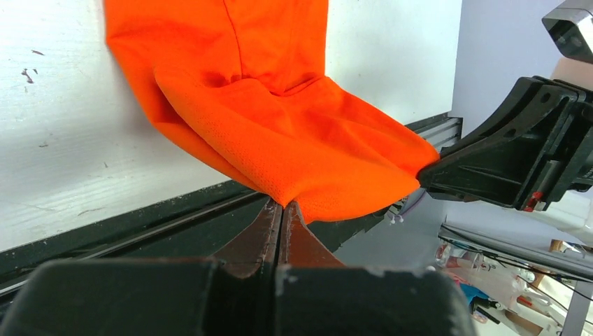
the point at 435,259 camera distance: 81.9 centimetres
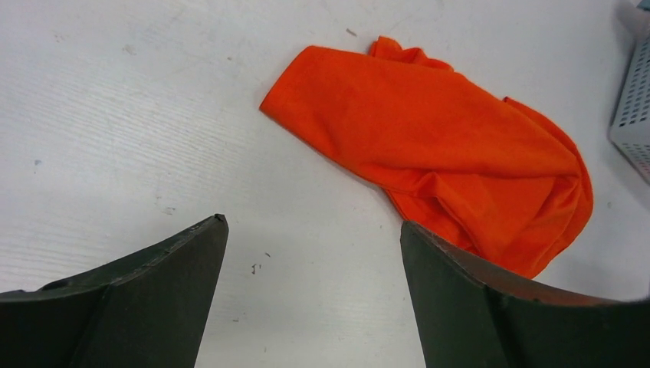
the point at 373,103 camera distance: 30.2 centimetres
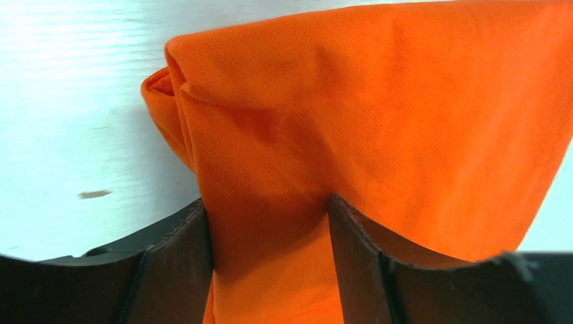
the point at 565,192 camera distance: 25.0 centimetres
